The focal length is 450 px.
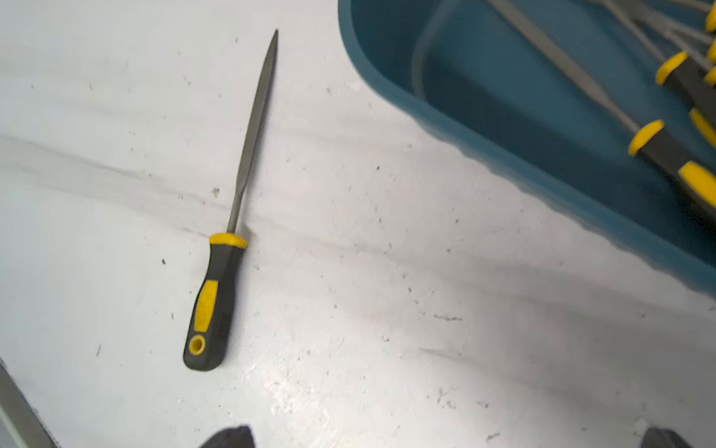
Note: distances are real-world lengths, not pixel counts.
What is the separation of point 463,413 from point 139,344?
0.170 meters

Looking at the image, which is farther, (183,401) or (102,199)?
(102,199)

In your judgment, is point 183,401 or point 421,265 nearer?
point 421,265

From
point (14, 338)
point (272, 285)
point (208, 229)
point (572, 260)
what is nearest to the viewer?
point (572, 260)

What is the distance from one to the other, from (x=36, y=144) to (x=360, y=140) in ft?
0.685

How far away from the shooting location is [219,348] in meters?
0.235

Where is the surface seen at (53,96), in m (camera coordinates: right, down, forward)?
(-0.185, -0.076, 0.321)

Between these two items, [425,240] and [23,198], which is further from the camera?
[23,198]

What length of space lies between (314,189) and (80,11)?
0.214 meters

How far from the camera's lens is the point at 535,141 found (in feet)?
0.662

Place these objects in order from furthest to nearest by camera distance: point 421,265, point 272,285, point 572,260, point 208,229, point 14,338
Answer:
point 14,338 > point 208,229 > point 272,285 > point 421,265 > point 572,260

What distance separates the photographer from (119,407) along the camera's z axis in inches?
10.08

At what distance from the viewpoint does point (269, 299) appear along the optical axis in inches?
9.35

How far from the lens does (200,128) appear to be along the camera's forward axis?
0.275m

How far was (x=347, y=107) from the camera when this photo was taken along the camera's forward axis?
0.244 m

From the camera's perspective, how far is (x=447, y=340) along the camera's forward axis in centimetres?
20.0

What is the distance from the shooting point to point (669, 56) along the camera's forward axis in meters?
0.184

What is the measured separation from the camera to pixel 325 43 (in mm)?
258

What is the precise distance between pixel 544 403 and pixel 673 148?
4.56 inches

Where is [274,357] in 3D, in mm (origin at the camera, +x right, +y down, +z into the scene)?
(-37, 59, 230)

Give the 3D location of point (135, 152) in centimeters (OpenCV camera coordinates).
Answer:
(-12.4, -4.0, 28.8)

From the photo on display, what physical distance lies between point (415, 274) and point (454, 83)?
94 mm
